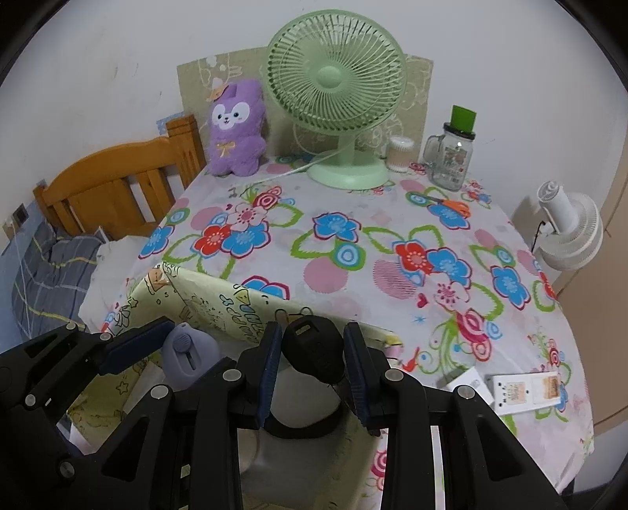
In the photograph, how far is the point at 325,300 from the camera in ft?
0.89

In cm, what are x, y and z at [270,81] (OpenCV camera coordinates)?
(-6.6, -29.8, 29.5)

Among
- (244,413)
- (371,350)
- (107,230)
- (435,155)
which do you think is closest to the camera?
(244,413)

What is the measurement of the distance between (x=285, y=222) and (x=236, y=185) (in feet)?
0.57

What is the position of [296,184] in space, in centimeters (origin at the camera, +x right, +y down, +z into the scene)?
(-3.0, -16.4, 44.8)

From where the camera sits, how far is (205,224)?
37.1cm

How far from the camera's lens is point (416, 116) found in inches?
18.05

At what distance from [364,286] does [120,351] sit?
9.81 inches

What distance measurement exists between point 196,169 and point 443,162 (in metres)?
0.58

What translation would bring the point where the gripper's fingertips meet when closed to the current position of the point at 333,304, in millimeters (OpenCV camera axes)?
(23, 3, 137)

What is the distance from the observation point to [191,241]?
34.4cm

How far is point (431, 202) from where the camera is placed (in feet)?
1.35

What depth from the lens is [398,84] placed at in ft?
0.84

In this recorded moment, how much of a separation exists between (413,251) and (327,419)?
0.25 metres

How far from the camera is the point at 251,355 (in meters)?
0.09

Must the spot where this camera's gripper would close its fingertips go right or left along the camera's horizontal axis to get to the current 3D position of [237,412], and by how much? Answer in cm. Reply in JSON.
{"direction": "left", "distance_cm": 2.5}

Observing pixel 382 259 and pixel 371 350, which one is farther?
pixel 382 259

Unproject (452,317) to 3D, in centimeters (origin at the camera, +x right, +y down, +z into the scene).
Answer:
(16.5, 5.8, 24.5)

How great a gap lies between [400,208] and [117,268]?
57.3cm

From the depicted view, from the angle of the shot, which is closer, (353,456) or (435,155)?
(353,456)

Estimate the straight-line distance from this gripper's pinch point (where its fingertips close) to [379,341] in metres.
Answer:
0.04

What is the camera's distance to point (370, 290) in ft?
0.90

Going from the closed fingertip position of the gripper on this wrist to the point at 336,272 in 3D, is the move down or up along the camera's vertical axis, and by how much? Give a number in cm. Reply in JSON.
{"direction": "up", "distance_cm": 3.2}

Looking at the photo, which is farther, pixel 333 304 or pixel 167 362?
pixel 333 304

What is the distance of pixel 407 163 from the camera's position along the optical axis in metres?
0.48

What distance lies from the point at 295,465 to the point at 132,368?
15.7cm

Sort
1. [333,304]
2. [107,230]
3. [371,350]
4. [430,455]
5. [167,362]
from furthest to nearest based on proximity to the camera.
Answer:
[107,230] > [333,304] > [167,362] > [371,350] > [430,455]
